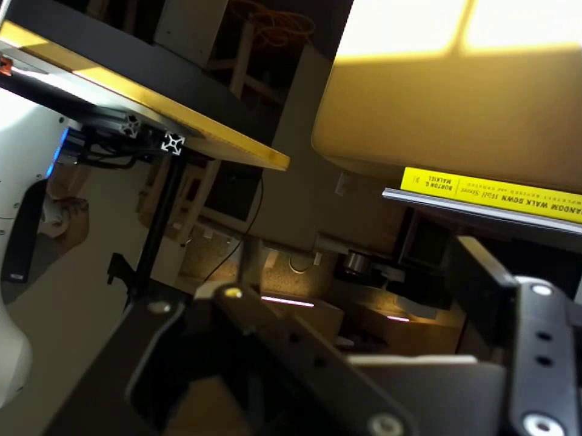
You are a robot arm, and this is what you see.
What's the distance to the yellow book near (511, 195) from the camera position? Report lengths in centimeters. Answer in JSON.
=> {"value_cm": 46.6}
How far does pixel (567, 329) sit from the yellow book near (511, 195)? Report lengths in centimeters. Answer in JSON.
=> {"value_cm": 40.3}
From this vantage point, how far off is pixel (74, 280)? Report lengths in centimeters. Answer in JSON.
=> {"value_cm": 242.2}
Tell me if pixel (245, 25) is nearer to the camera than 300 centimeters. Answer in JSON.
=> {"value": true}
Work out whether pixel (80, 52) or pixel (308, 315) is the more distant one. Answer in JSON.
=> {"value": "pixel (308, 315)"}
